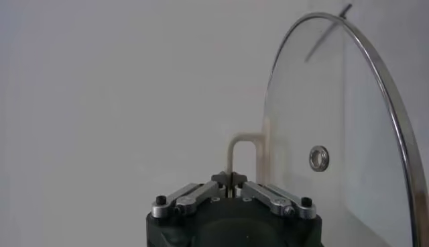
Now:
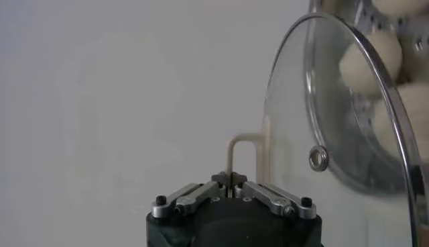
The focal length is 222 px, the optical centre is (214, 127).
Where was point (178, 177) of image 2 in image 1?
[159, 81]
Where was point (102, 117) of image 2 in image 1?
[88, 28]
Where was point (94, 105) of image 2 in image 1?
[80, 16]
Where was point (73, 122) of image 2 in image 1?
[61, 34]
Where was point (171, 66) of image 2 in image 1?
out of view
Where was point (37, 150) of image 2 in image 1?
[28, 62]
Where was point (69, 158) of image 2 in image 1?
[57, 68]
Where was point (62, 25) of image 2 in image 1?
out of view
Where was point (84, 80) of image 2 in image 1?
out of view
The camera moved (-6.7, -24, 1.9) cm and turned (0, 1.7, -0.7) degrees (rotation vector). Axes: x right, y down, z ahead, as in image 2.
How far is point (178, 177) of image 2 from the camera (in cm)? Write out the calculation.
Same point in image 1: (159, 81)
Lens distortion: small
Corrected for the turn = (159, 81) rotated by (0, -1.7, 0.7) degrees = (153, 80)
Disparity in y = 80 - 177 = -97 px
Pixels from centre = 80 - 127 = -47 px
Depth = (focal length * move down - pixels from centre * move ahead) / disparity = (222 * (-24) - (-47) * 1.9) / (-97) = (-5328 - (-89.3)) / (-97) = -5238.7 / (-97) = 54.0 cm
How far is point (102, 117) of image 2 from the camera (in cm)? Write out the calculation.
Same point in image 1: (88, 28)
Lens distortion: small
Corrected for the turn = (88, 28) rotated by (0, -1.7, 0.7) degrees = (80, 25)
Disparity in y = 25 - 117 = -92 px
Pixels from centre = 25 - 127 = -102 px
Depth = (focal length * move down - pixels from centre * move ahead) / disparity = (222 * (-24) - (-102) * 1.9) / (-92) = (-5328 - (-193.8)) / (-92) = -5134.2 / (-92) = 55.8 cm
